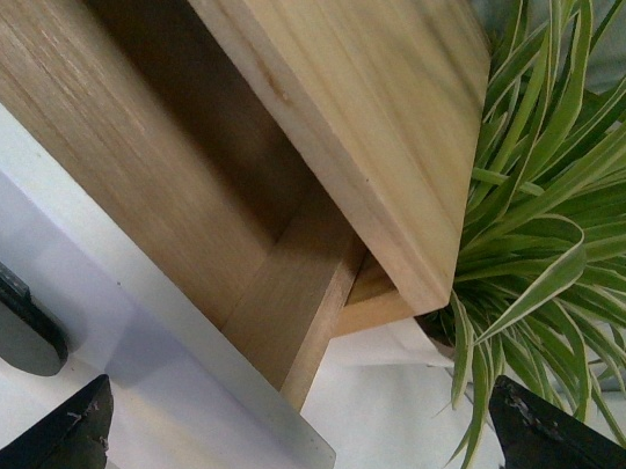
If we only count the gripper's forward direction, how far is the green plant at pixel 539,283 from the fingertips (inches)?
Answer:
The green plant at pixel 539,283 is 3.0 inches ahead.
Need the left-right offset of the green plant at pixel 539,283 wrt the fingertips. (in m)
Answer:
Something like 0.100 metres to the right.
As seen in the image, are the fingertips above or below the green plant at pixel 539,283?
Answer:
The fingertips appear below the green plant at pixel 539,283 in the image.
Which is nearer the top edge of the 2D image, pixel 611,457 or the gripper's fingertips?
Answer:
The gripper's fingertips are nearer the top of the 2D image than pixel 611,457.
